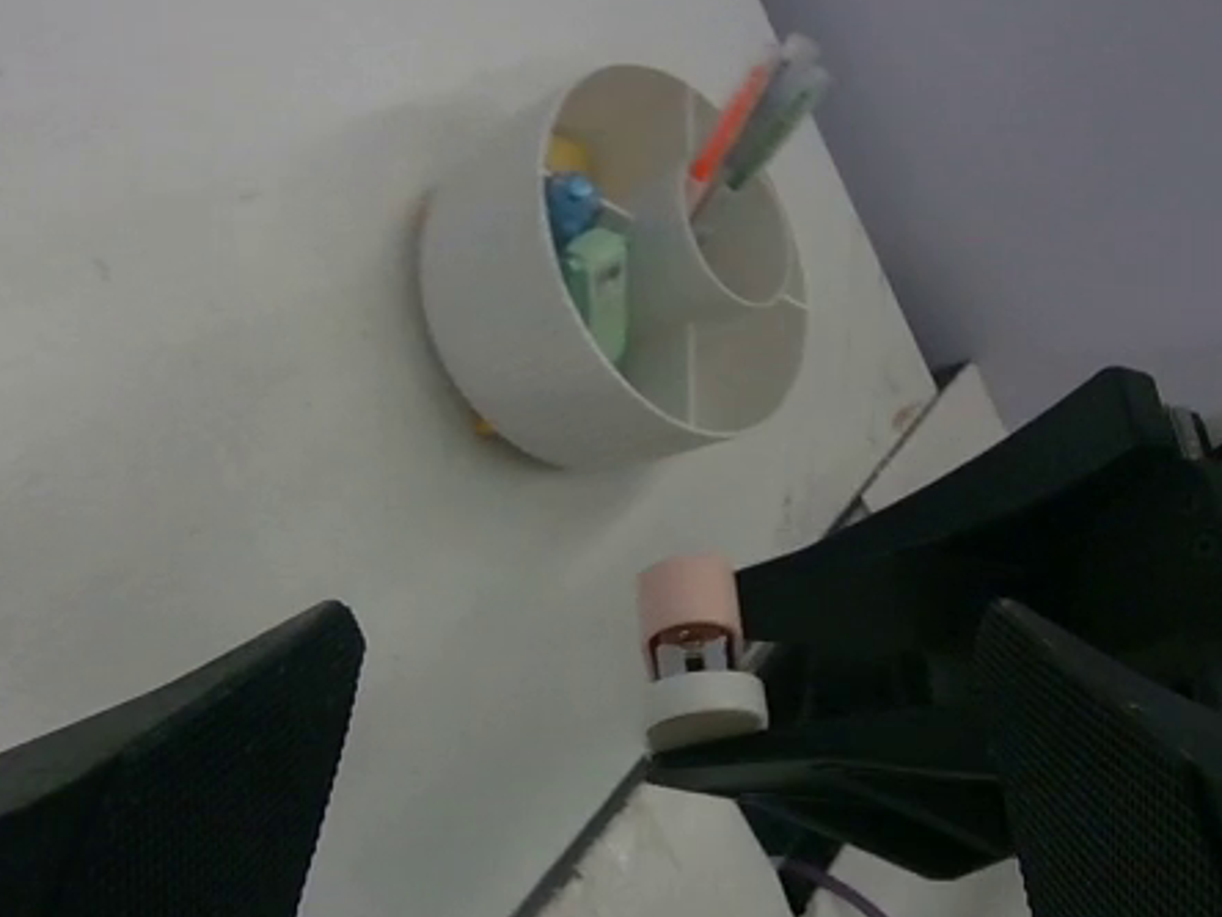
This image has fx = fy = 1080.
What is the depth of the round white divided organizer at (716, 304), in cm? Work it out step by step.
Real size ≈ 14.2 cm
Opposite edges: (451, 376), (771, 192)
Size in the image = √((771 − 451)² + (376 − 192)²) = 369 px
Distance = focal length × real size ÷ size in the image = 1080 × 14.2 ÷ 369 = 41.6 cm
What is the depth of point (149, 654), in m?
0.325
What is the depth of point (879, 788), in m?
0.231
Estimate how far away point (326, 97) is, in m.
0.411
